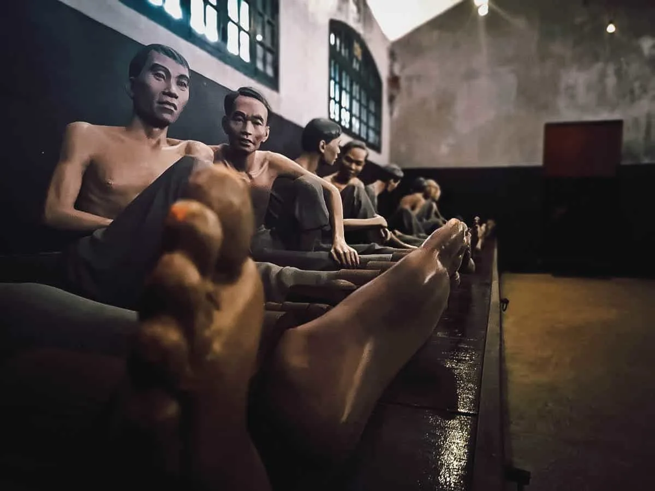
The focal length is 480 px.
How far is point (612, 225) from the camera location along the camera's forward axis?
6.03 metres

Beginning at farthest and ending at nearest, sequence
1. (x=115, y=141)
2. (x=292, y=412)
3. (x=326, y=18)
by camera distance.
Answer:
(x=326, y=18)
(x=115, y=141)
(x=292, y=412)

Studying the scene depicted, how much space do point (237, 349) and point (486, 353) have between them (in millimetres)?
949

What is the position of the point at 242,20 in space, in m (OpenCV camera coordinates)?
(-0.31, -0.83, 1.78)

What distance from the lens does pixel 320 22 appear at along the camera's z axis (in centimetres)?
310

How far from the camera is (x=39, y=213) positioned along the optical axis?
106 cm

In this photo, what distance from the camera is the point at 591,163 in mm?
6133

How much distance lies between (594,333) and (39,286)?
3271 millimetres

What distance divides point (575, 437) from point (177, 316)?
1.76 metres

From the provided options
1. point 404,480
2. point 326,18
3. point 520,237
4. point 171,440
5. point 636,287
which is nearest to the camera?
point 171,440

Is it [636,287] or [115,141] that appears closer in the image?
[115,141]

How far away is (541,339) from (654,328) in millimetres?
918

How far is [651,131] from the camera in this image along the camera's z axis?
5734 mm

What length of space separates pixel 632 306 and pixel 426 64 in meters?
3.86

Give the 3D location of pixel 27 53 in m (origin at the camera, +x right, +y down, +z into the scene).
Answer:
(-0.70, -0.45, 1.12)

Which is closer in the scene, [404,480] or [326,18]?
[404,480]

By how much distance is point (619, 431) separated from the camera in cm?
176

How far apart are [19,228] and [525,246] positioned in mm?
5985

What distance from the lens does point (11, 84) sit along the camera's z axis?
1099 millimetres

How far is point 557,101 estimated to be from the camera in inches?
235

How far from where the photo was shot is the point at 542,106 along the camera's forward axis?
19.7 feet

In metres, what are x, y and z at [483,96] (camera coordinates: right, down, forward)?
(1.99, -1.90, 6.19)

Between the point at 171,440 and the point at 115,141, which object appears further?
the point at 115,141
